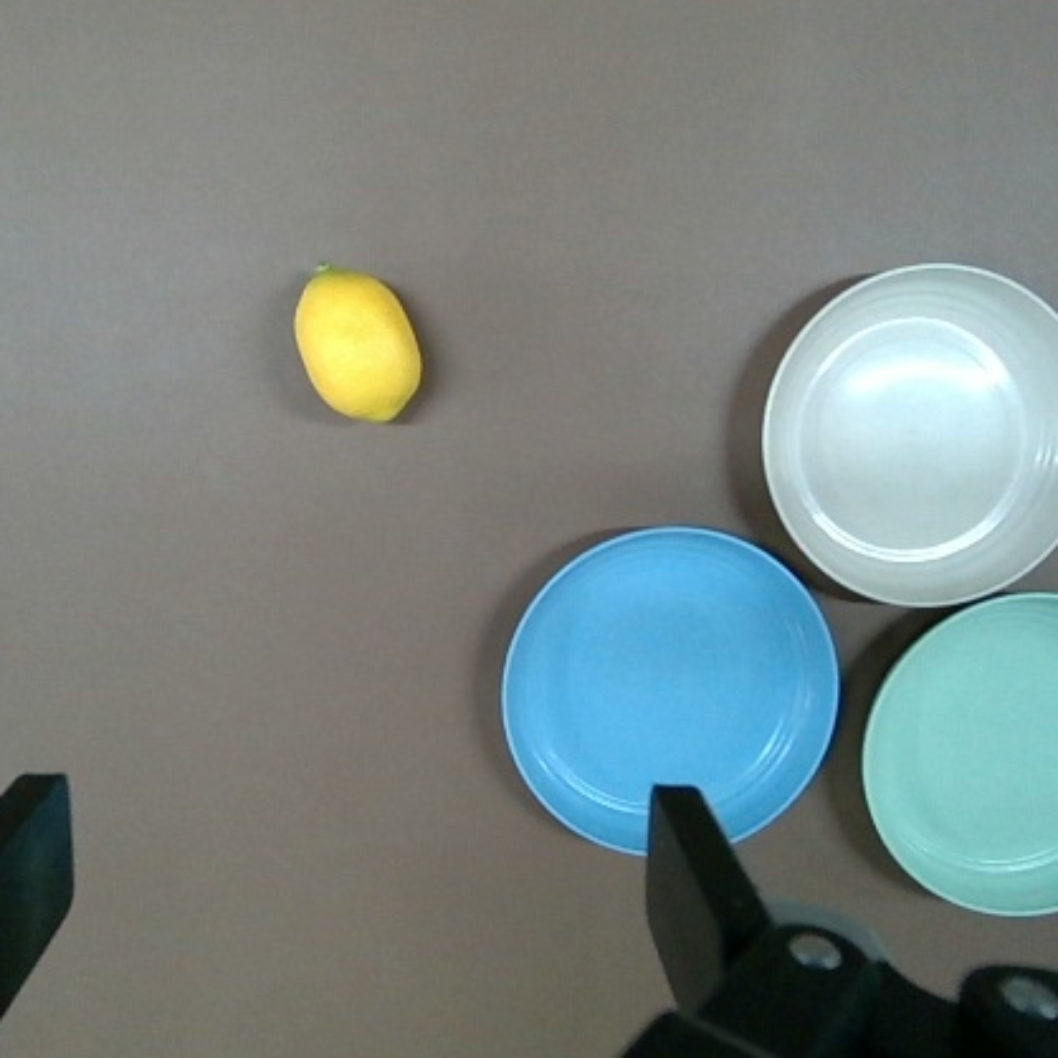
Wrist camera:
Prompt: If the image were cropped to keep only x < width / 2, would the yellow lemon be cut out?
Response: no

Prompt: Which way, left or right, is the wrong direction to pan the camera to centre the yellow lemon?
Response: right

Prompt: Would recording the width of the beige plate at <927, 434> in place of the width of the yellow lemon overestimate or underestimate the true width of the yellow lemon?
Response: overestimate

